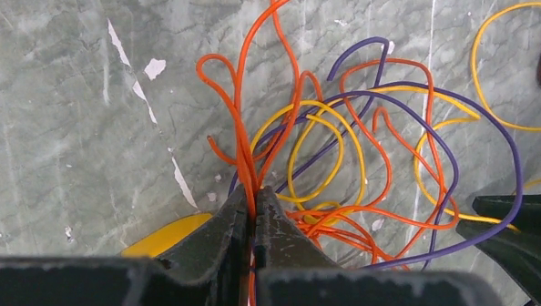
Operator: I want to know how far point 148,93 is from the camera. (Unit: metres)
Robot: 0.155 metres
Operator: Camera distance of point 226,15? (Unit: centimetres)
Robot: 16.0 centimetres
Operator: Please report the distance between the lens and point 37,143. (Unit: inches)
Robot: 5.7 inches
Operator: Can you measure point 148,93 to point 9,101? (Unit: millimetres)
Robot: 48 millimetres
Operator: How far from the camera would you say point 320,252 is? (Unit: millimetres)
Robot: 86 millimetres
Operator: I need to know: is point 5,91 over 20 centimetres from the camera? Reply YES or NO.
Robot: NO
